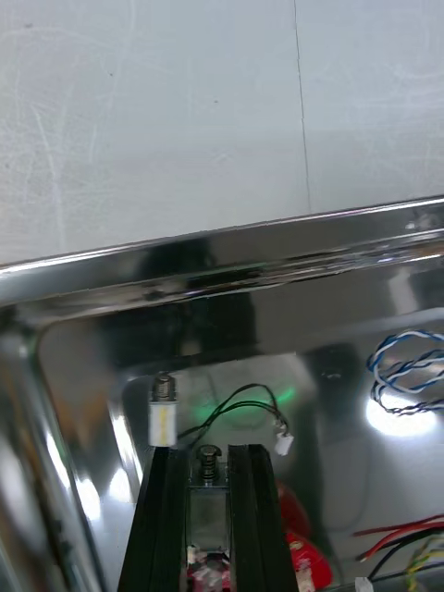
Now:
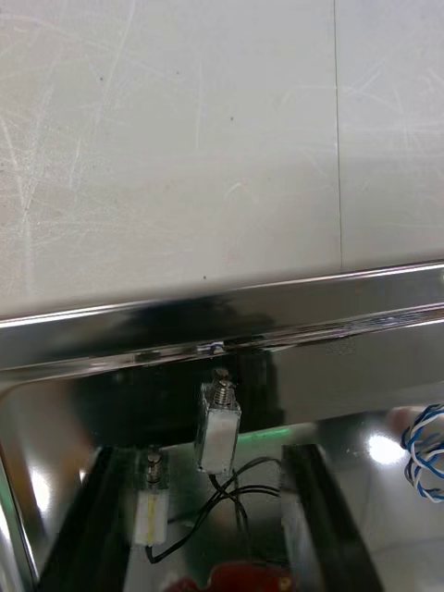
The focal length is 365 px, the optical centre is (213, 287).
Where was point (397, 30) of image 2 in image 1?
[348, 23]
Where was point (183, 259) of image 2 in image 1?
[182, 217]
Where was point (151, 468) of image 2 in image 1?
[161, 385]
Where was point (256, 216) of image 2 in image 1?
[239, 181]
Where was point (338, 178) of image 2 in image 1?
[304, 147]
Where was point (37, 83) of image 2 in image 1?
[61, 80]
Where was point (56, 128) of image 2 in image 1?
[78, 115]
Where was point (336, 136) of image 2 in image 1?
[301, 113]
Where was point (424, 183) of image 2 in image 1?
[376, 149]
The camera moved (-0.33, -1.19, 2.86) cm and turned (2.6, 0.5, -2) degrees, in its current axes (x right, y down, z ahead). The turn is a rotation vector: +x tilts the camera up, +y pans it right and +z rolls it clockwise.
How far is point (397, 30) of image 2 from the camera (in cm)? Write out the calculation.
In image 1: (348, 23)
Lens distortion: small
Corrected for the turn = (348, 23) rotated by (-2.6, -0.5, 2) degrees = (349, 53)
Disparity in x = 349 − 397 = -48 px
Pixels from centre = 349 − 213 = 136 px
Depth = (focal length × move right − pixels from centre × move ahead) / disparity = (365 × (-0.33) − 136 × 2.86) / (-48) = (-120.45 − 388.96) / (-48) = -509.41 / (-48) = 10.6 cm
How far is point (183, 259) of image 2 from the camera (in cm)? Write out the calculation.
In image 1: (182, 217)
Lens distortion: small
Corrected for the turn = (182, 217) rotated by (-2.6, -0.5, 2) degrees = (181, 233)
Disparity in y = 233 − 259 = -26 px
Pixels from centre = 233 − 287 = -54 px
Depth = (focal length × move down − pixels from centre × move ahead) / disparity = (365 × (-1.19) − (-54) × 2.86) / (-26) = (-434.35 − (-154.44)) / (-26) = -279.91 / (-26) = 10.8 cm
